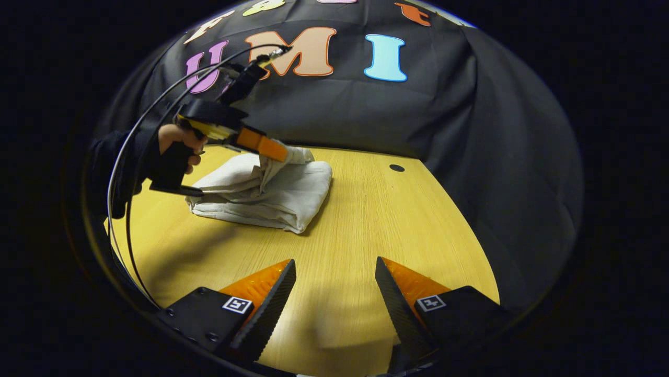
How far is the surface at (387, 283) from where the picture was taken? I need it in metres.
0.107
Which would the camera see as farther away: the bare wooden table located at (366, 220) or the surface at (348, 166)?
surface at (348, 166)
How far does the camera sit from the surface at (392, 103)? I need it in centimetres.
50.3
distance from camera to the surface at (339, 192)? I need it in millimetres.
400
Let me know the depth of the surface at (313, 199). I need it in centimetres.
30.8
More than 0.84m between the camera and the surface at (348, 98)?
No
